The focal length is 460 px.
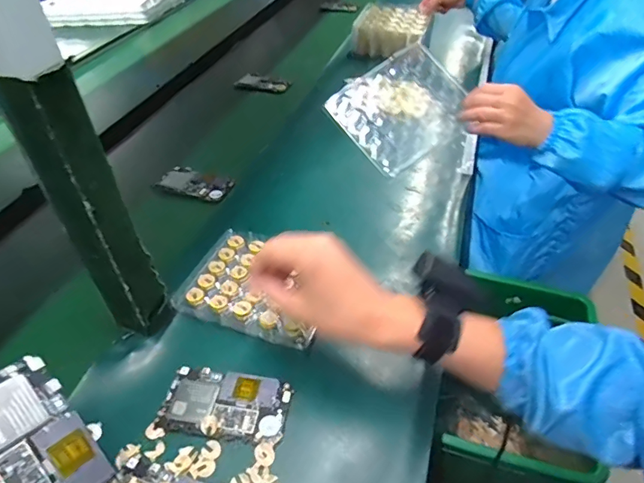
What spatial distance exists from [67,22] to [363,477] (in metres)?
1.60

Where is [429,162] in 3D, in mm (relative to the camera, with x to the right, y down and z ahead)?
(180, -133, 768)

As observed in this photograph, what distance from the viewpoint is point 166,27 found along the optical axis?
5.209ft

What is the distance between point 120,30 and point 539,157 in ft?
4.43

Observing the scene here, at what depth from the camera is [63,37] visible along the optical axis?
4.720ft

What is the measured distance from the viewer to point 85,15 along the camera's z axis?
1435 millimetres

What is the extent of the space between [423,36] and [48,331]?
95.5 cm

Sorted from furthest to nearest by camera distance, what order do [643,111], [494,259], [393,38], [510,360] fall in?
[393,38] → [494,259] → [643,111] → [510,360]

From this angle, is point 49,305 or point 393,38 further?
point 393,38

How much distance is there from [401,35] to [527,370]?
0.90 metres

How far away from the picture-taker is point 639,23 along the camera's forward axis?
1.972ft

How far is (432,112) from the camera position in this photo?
2.031 feet

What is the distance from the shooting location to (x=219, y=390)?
469 mm

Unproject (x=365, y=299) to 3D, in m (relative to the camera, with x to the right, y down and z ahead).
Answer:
(0.039, 0.051, 0.404)

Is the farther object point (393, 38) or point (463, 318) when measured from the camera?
point (393, 38)

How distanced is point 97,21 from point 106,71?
150mm

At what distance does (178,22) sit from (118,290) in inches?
57.47

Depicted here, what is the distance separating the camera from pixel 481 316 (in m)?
0.43

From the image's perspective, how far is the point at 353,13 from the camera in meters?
1.40

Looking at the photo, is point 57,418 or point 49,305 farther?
point 49,305

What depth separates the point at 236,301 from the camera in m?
0.54

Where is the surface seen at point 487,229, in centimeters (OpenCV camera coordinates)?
(31.3, -2.3, 87.0)

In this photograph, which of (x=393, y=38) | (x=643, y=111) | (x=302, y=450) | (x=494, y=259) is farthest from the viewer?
(x=393, y=38)
